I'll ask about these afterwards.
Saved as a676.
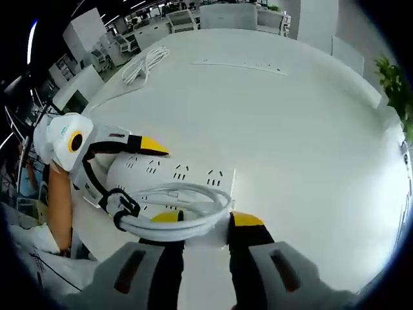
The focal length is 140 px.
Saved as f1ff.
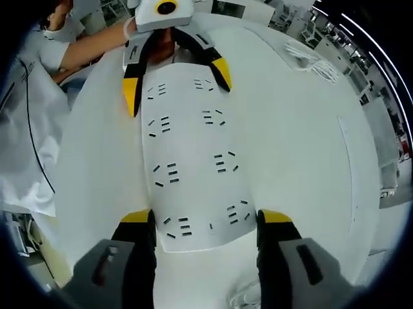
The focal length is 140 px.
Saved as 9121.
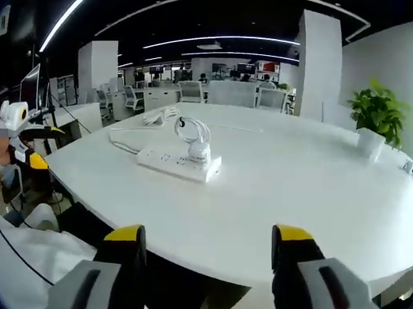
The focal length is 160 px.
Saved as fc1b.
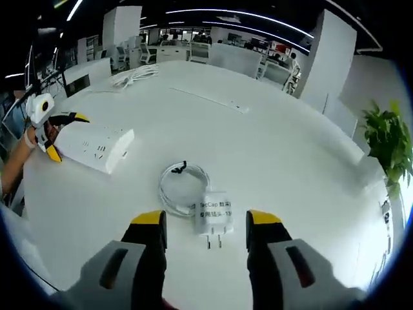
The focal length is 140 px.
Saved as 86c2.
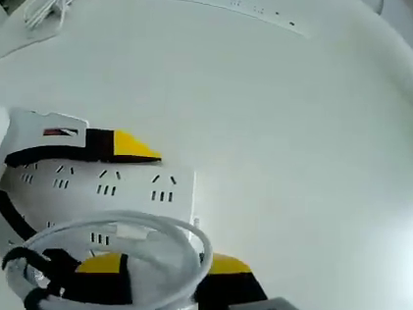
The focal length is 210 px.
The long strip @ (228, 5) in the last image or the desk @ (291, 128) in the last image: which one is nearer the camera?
Comparing the long strip @ (228, 5) in the last image and the desk @ (291, 128) in the last image, the smaller distance from the camera belongs to the desk.
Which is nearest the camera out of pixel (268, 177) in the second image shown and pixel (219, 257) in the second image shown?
Of pixel (268, 177) in the second image shown and pixel (219, 257) in the second image shown, the shallower in depth is pixel (219, 257) in the second image shown.
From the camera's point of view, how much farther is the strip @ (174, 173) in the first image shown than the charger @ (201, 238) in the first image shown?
Along the optical axis, the strip @ (174, 173) in the first image shown is offset behind the charger @ (201, 238) in the first image shown by 9.2 cm.
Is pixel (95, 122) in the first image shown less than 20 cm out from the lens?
No
